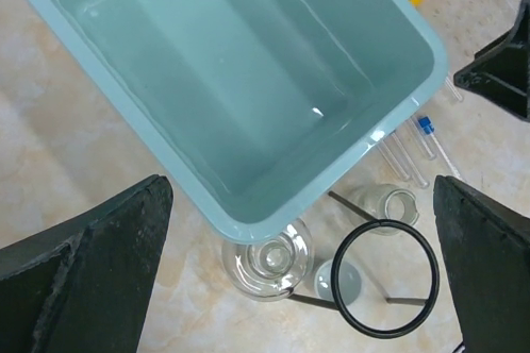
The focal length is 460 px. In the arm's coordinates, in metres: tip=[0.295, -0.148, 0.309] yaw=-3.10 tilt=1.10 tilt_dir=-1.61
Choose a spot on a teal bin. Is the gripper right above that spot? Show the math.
Teal bin: at (260, 52)
Where the gripper would land: (259, 211)
Gap right in the picture: about 0.006 m
Gap up in the picture: about 0.164 m
Picture right, in the arm's axes = (cos(yaw), sin(yaw)) = (cos(-3.10), sin(-3.10)) = (-0.999, -0.042)
Picture up, in the arm's axes = (-sin(yaw), cos(yaw)) = (0.042, -0.999)
Move = gap right * picture right + gap up * picture up = 0.006 * (-0.999, -0.042) + 0.164 * (0.042, -0.999) = (0.001, -0.164) m
Goal = tip + move = (0.295, -0.148) + (0.001, -0.164) = (0.296, -0.312) m
Distance to move = sqrt(0.001^2 + (-0.164)^2) = 0.164 m
Lined up (within 0.02 m)? 0.164 >= 0.02, so no
